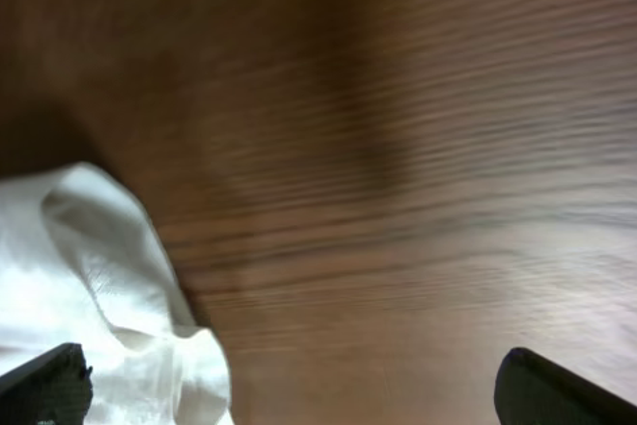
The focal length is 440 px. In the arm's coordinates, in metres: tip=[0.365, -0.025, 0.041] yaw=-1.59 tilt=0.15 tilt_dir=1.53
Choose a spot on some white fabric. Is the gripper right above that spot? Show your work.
White fabric: pixel (19, 267)
Going straight down, the gripper lands at: (318, 245)
Gap right in the picture ≈ -0.095 m
Gap up in the picture ≈ -0.005 m
Picture right, in the arm's axes = (cos(yaw), sin(yaw)) = (cos(-1.59), sin(-1.59)) = (-0.019, -1.000)
Picture up, in the arm's axes = (-sin(yaw), cos(yaw)) = (1.000, -0.019)
Move = gap right · picture right + gap up · picture up = -0.095 · (-0.019, -1.000) + (-0.005) · (1.000, -0.019) = (-0.003, 0.095) m
Goal = tip + move = (0.365, -0.025) + (-0.003, 0.095) = (0.362, 0.070) m
Distance to move = √((-0.003)² + 0.095²) = 0.095 m
Lined up (within 0.02 m)? 0.095 ≥ 0.02, so no
